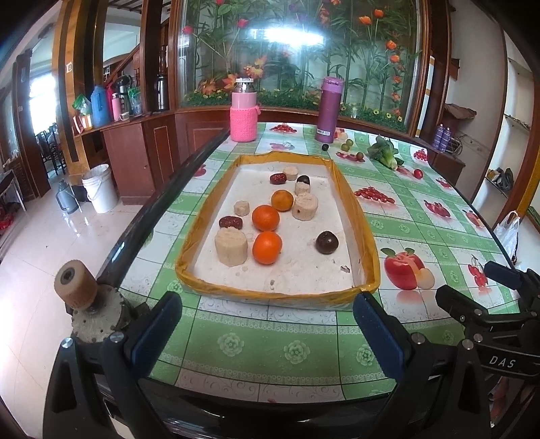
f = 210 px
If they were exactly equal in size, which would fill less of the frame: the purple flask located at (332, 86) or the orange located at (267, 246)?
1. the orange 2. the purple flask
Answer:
2
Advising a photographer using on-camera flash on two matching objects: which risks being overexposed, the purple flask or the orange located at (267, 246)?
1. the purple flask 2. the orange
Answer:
2
